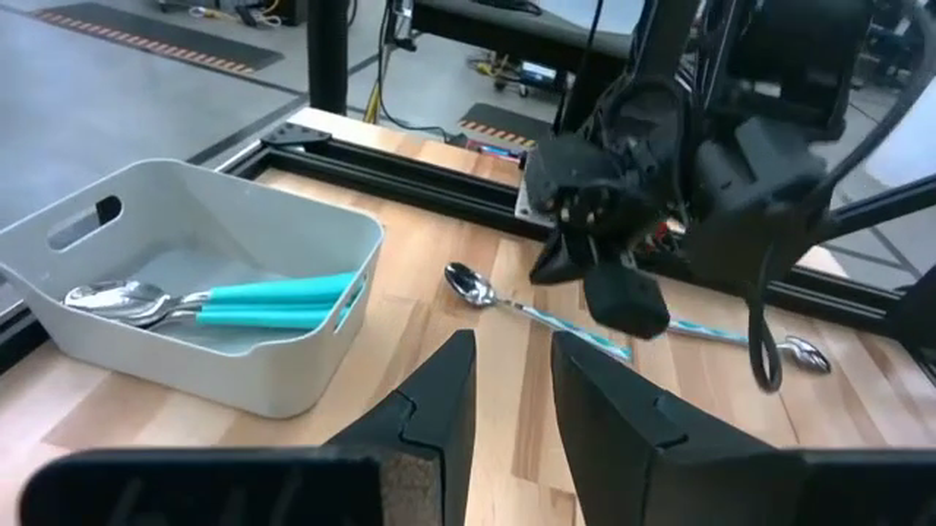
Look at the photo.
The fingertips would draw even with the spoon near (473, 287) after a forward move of 30.1 cm.
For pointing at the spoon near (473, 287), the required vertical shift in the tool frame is down.
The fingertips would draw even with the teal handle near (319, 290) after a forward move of 22.3 cm.
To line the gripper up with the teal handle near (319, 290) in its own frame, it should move 12.3 cm left and 7.9 cm down.
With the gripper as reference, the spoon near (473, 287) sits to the left.
